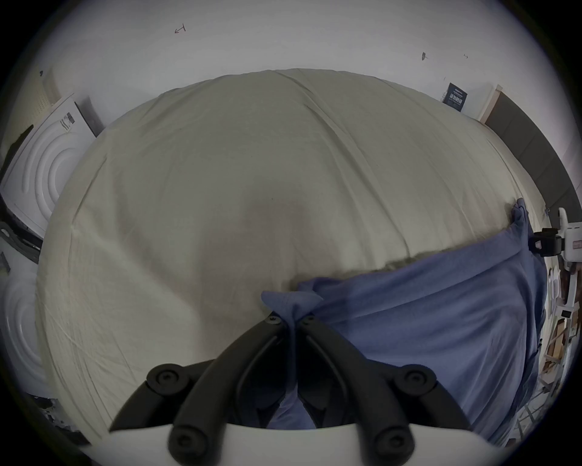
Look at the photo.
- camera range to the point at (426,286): 11 centimetres
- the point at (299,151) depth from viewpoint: 17 centimetres
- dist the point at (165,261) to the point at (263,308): 9 centimetres
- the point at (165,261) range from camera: 12 centimetres
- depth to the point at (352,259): 12 centimetres
